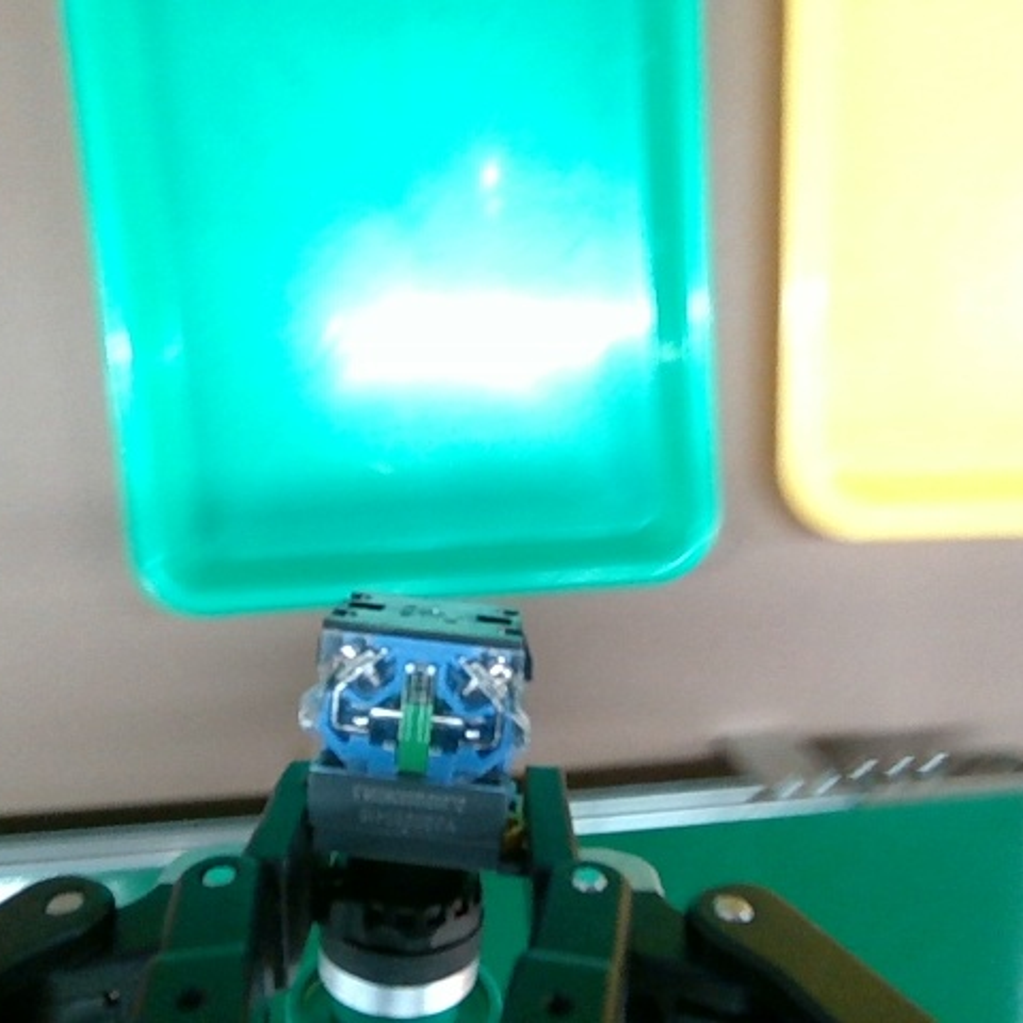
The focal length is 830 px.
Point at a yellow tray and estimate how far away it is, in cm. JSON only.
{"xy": [992, 278], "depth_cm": 36.4}
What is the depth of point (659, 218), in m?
0.35
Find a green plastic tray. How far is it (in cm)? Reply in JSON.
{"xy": [184, 320], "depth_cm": 36.2}
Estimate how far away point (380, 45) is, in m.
0.35
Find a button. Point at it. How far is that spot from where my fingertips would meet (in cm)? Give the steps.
Where the fingertips would meet: pixel (430, 815), depth: about 16.4 cm
Button: pixel (416, 736), depth: about 13.8 cm
Forward = object depth - fingertip depth = 13.8 - 16.4 = -2.6 cm
Right of the fingertips: about -0.1 cm
Down from the fingertips: about -2.3 cm
Distance = sqrt(forward^2 + right^2 + down^2) = sqrt((-2.6)^2 + (-0.1)^2 + (-2.3)^2) = 3.5 cm
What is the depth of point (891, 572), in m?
0.38
